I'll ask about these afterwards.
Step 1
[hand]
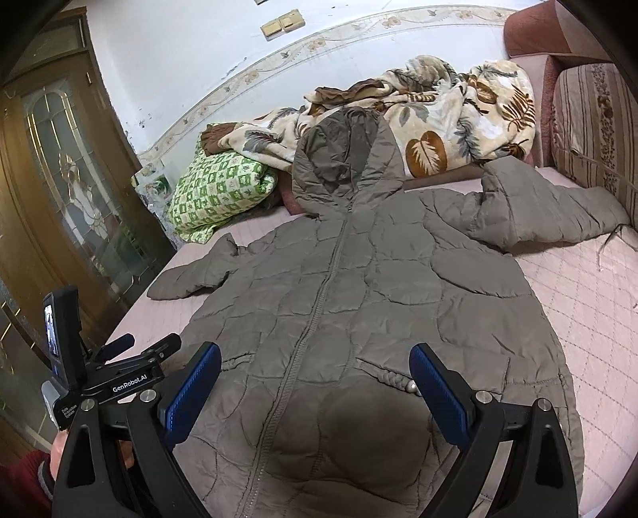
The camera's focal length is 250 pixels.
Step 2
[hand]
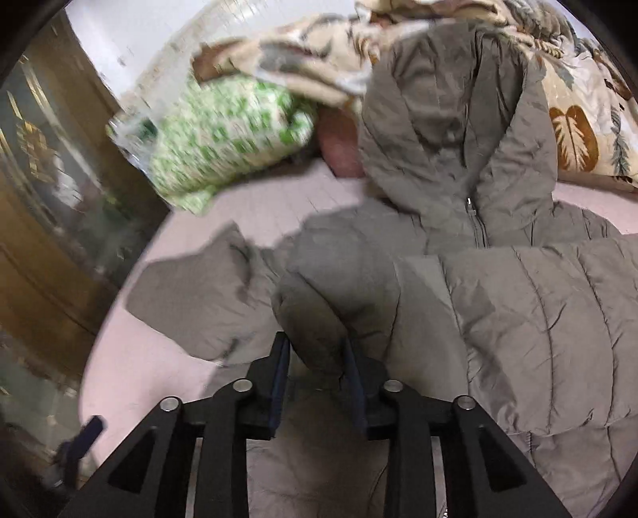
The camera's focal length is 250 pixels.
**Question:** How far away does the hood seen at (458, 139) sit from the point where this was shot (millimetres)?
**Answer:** 256 mm

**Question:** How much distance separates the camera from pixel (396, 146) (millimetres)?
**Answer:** 249 mm

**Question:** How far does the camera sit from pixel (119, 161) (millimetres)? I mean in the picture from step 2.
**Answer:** 714 mm

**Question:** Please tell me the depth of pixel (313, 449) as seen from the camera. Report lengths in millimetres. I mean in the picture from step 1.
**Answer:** 168 mm

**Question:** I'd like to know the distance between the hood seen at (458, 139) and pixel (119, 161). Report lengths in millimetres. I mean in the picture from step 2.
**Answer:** 1174 mm

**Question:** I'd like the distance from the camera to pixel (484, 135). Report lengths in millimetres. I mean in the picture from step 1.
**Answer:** 423 mm

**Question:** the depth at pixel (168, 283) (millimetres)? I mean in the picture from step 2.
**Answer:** 403 mm

